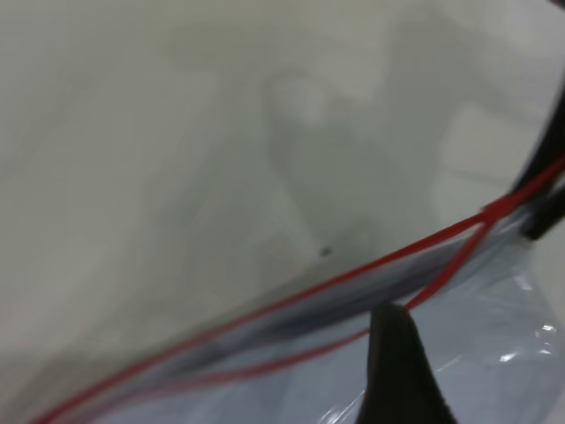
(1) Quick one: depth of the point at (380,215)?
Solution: It's about 35.8 centimetres away.
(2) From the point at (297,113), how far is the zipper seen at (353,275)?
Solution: approx 11.4 centimetres
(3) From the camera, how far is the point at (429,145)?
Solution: Close to 38.8 centimetres.
